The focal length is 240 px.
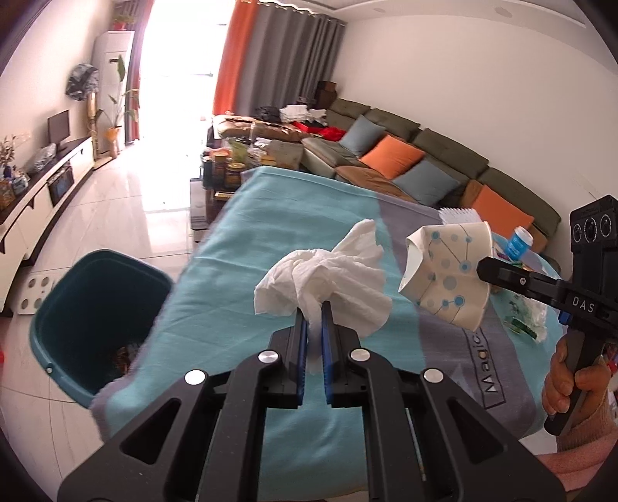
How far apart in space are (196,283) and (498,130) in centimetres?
210.7

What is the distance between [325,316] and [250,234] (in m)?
0.167

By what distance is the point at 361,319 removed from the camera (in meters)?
0.131

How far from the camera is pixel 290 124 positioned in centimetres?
249.5

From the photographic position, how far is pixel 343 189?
0.414 metres

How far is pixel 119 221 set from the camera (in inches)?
47.13

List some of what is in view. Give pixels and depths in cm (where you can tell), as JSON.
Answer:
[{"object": "low TV cabinet", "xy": [42, 193]}, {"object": "long sofa", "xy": [449, 152], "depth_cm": 156.9}, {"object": "crumpled white tissue", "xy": [328, 276], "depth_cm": 12.6}, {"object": "blue-capped bottle", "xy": [519, 243]}, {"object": "dark teal trash bin", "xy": [89, 316]}, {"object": "snack wrapper", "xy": [525, 316]}]

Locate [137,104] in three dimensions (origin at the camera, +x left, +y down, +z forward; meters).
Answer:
(2.314, -1.912, 2.018)

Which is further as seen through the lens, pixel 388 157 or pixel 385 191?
pixel 388 157

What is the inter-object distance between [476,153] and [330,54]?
9.132 ft

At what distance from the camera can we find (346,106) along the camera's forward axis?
251.8cm

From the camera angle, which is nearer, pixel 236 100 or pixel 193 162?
pixel 193 162

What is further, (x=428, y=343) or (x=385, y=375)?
(x=428, y=343)

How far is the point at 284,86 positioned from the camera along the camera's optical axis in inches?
112.59

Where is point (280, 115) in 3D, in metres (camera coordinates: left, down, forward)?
(0.419, -1.670, 2.603)

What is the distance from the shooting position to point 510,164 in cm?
123.3

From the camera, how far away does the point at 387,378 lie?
2.61 inches

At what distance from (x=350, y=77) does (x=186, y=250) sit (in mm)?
3061
